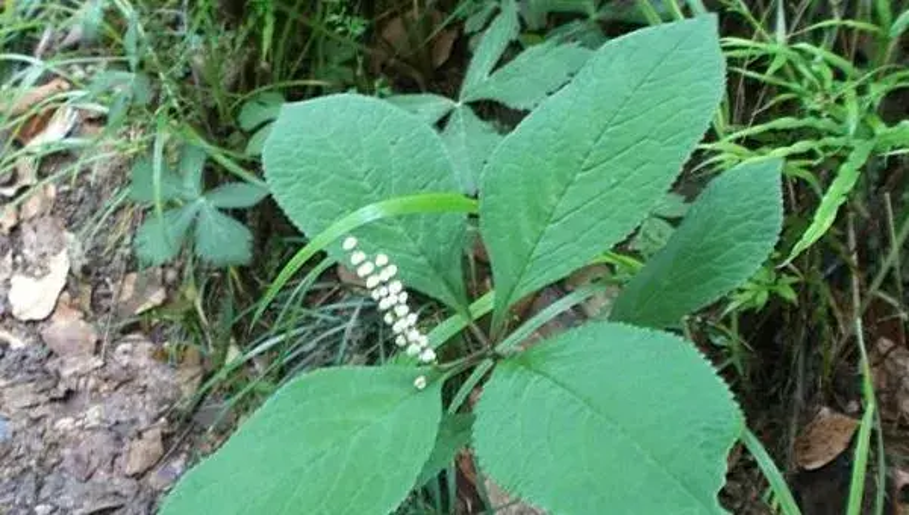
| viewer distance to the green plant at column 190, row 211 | 39.1 in |
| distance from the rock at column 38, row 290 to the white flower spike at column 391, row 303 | 19.4 in |
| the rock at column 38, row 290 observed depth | 42.8 in |
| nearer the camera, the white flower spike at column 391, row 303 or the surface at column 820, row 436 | the white flower spike at column 391, row 303 |
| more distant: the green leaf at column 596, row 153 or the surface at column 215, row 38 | the surface at column 215, row 38 |
